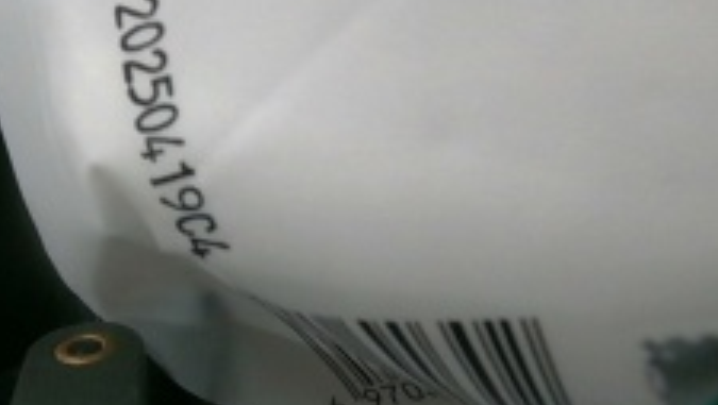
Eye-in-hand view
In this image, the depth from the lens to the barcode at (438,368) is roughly 2 in.
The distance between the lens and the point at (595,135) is 2 in.
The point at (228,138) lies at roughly 2 in from the camera.
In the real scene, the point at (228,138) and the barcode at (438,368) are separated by 1 in, point to point.
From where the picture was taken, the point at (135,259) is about 3 in away.
